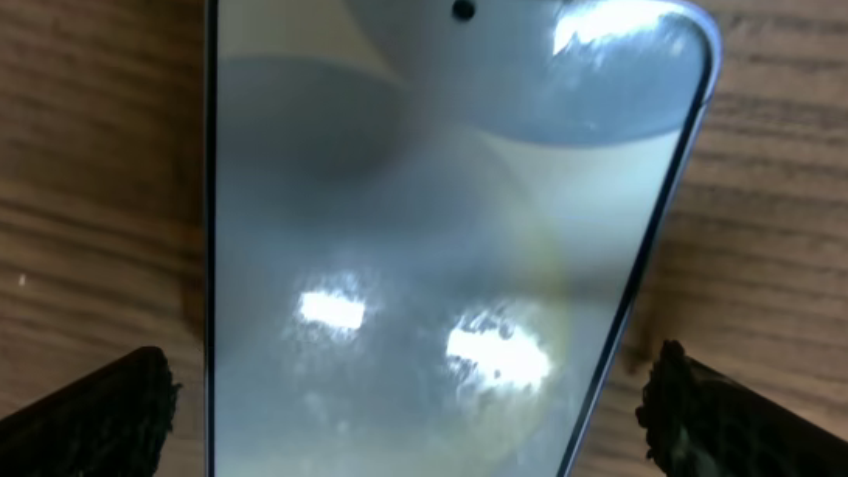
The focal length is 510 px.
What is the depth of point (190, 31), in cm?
8.3
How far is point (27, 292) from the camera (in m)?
0.10
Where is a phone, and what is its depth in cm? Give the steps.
Pixel: (455, 112)
Opposite edges: (206, 210), (661, 215)
Size in pixels = sqrt((661 - 206)**2 + (215 - 210)**2) = 455 px
Actual size ~ 7.6 cm
Depth = focal length * actual size / size in pixels = 510 * 7.6 / 455 = 8.5 cm
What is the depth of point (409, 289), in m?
0.09
